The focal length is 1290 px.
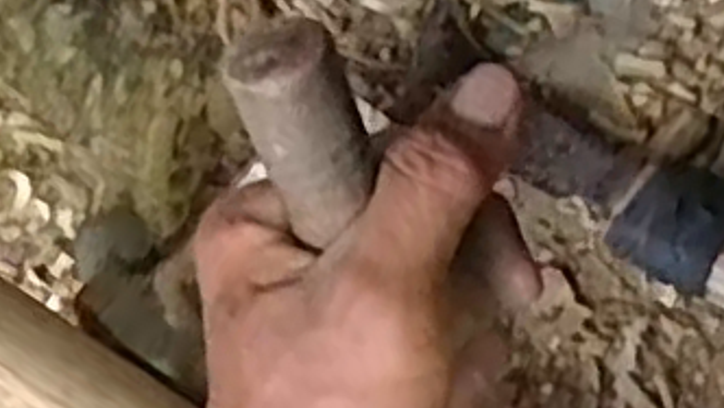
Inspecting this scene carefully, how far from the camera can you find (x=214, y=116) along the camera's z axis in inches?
23.01

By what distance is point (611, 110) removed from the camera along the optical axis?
1.947 ft

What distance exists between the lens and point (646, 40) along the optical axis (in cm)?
60.7

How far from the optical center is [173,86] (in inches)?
23.34

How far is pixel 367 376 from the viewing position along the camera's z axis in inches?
11.10

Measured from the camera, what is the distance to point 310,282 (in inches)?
11.65

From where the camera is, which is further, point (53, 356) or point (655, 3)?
point (655, 3)

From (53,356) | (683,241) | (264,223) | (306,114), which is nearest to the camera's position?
(306,114)

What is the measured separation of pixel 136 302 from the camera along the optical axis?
0.491m

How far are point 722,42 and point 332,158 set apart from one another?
36.8 centimetres

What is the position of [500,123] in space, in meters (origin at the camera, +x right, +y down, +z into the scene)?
(0.032, -0.019, 0.302)

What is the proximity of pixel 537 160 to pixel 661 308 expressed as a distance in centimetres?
8.4

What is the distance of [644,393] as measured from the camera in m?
0.544

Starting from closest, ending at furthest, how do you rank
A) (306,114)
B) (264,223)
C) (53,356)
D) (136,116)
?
(306,114) < (264,223) < (53,356) < (136,116)

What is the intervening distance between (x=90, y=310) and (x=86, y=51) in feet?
0.480

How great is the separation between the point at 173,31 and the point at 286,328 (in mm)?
335

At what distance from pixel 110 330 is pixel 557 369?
0.622 feet

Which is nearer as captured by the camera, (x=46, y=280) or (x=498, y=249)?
(x=498, y=249)

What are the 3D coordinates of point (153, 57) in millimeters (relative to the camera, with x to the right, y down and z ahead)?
(-97, -68, 599)

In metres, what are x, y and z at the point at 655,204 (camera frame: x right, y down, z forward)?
(0.121, 0.000, 0.534)

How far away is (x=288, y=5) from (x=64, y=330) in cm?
21.6

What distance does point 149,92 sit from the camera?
591 millimetres
